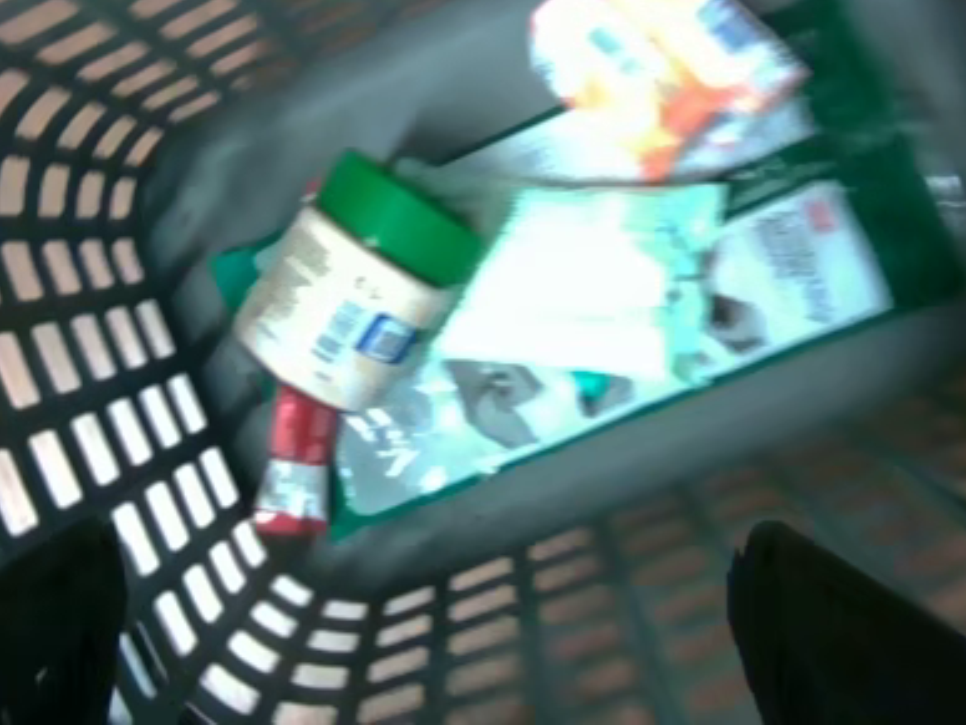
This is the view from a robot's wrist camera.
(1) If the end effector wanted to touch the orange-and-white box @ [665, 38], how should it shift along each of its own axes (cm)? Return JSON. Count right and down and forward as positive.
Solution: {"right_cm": 9.0, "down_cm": -2.1, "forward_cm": 23.3}
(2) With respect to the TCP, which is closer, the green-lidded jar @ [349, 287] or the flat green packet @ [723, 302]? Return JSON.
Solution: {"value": "green-lidded jar"}
